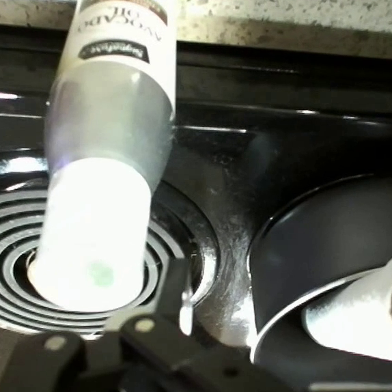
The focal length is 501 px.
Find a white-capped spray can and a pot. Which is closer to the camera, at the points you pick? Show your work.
White-capped spray can: at (110, 119), depth ≈ 18.6 cm
Pot: at (343, 222), depth ≈ 32.3 cm
Comparison: 18.6 < 32.3
Closer: white-capped spray can
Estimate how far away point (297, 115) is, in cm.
31.1
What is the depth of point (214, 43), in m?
0.328
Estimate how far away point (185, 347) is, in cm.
10.6
